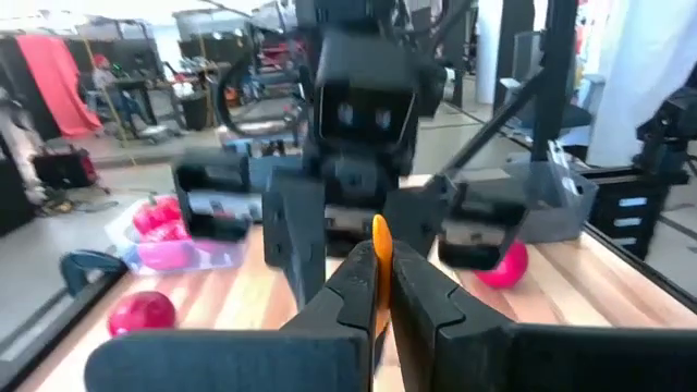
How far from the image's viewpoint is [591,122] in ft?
8.828

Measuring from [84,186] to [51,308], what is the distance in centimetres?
216.7

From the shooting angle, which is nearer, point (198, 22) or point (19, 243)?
point (19, 243)

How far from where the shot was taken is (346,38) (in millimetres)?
170

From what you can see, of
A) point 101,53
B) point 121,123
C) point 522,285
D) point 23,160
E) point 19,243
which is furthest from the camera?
point 121,123

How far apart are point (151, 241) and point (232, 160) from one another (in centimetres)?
42.4

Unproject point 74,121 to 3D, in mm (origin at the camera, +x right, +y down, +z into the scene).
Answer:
(-3527, -994, 4458)

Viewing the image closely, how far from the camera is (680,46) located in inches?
79.77

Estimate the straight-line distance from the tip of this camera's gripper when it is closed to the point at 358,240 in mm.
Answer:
89

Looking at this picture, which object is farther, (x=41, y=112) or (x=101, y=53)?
(x=101, y=53)

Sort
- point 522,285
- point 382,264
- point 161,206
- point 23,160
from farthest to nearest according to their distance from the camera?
point 23,160, point 161,206, point 522,285, point 382,264

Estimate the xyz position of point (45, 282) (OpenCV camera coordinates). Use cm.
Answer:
(-186.2, 50.8, 212.7)

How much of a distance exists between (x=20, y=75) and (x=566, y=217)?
5377 mm

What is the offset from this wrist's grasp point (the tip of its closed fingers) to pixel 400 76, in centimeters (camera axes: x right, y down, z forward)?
(1.2, -7.5, 5.0)

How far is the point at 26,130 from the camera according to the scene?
11.511 ft

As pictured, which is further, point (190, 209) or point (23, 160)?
point (23, 160)

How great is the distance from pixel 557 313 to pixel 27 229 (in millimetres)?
3831

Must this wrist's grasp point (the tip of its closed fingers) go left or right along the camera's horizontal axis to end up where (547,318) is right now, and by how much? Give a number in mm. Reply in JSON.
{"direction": "right", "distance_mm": 210}

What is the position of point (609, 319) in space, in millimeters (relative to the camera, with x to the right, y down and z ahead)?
(282, 131, 380)

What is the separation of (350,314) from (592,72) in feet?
10.997

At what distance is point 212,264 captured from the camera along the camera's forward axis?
0.537 meters

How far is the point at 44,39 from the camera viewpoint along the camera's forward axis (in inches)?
160.32

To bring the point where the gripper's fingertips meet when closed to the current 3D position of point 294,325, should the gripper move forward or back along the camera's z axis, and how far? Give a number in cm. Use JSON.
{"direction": "back", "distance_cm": 5.0}

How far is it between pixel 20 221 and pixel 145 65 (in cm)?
270.0

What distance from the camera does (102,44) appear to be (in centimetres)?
446.7

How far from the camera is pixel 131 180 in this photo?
375.1 cm

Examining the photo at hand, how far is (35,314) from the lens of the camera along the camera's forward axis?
1.852m
